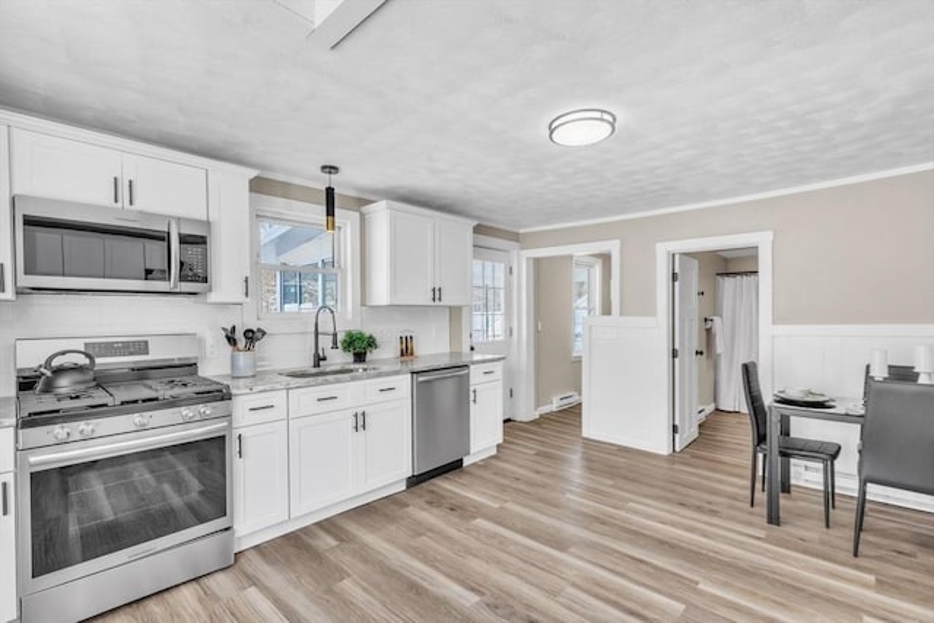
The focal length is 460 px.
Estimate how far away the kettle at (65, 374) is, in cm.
236.5
